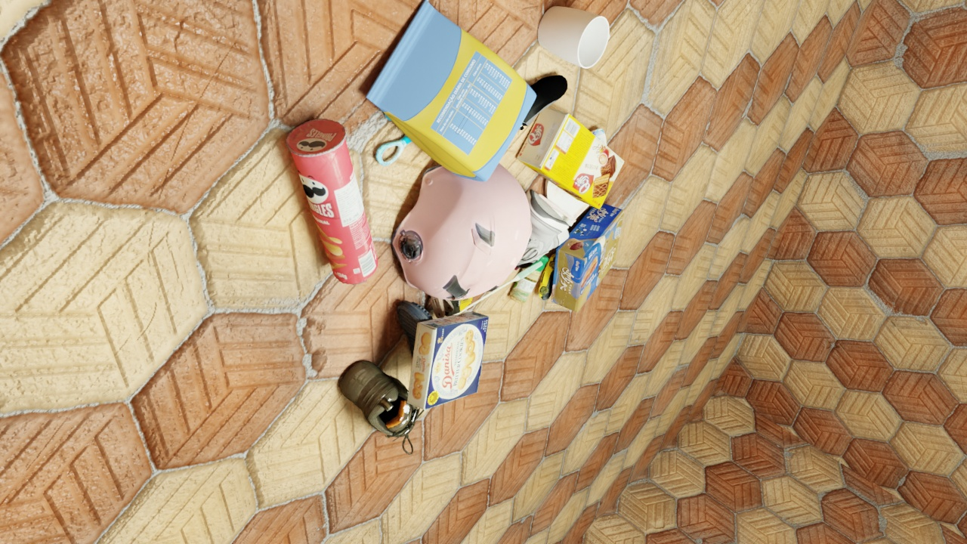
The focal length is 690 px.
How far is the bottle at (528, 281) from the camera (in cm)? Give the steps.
Opposite edges: (546, 255), (515, 299)
Physical span across the line of sight ~ 11.2 cm
Span in pixels = sqrt((546 - 515)**2 + (299 - 255)**2) = 54 px
Distance from the camera = focal length * physical span / span in pixels = 690 * 11.2 / 54 = 143.1 cm
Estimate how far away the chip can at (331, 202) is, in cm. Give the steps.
Opposite edges: (309, 120), (365, 280)
Physical span across the line of sight ~ 22.4 cm
Span in pixels = sqrt((365 - 309)**2 + (280 - 120)**2) = 170 px
Distance from the camera = focal length * physical span / span in pixels = 690 * 22.4 / 170 = 90.9 cm
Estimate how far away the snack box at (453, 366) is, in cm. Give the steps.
Opposite edges: (447, 316), (447, 402)
Physical span across the line of sight ~ 14.4 cm
Span in pixels = 402 - 316 = 86 px
Distance from the camera = focal length * physical span / span in pixels = 690 * 14.4 / 86 = 115.5 cm
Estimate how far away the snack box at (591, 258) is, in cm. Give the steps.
Opposite edges: (620, 209), (554, 302)
Physical span across the line of sight ~ 25.0 cm
Span in pixels = sqrt((620 - 554)**2 + (302 - 209)**2) = 114 px
Distance from the camera = focal length * physical span / span in pixels = 690 * 25.0 / 114 = 151.3 cm
